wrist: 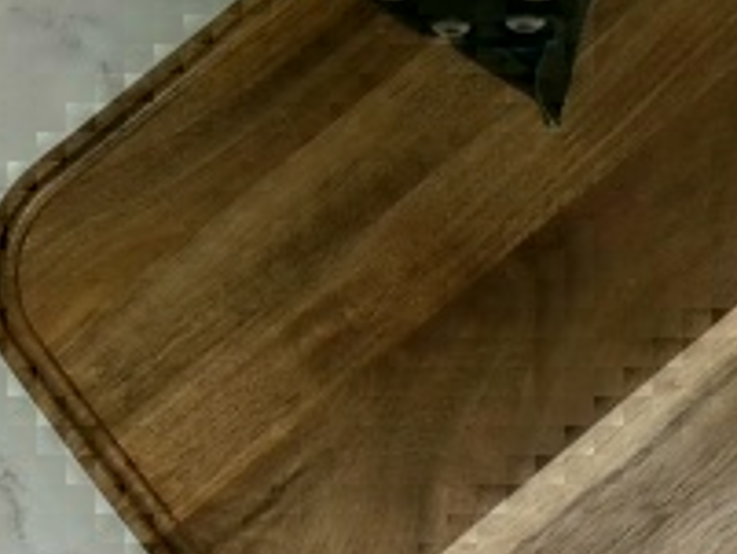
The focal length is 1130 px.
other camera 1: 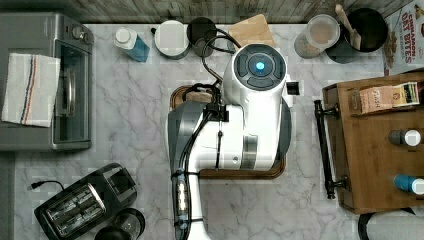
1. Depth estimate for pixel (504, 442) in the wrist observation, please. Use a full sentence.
The distance between the camera and pixel (504, 442) in the wrist observation comes out to 42.4 cm.
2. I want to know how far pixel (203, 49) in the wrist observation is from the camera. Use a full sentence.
The photo places pixel (203, 49) in the wrist observation at a depth of 47.5 cm.
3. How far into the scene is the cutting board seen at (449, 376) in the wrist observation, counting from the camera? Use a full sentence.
From the look of it, the cutting board seen at (449, 376) in the wrist observation is 43.3 cm from the camera.
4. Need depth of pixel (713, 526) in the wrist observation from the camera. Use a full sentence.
The estimated depth of pixel (713, 526) in the wrist observation from the camera is 40.7 cm.
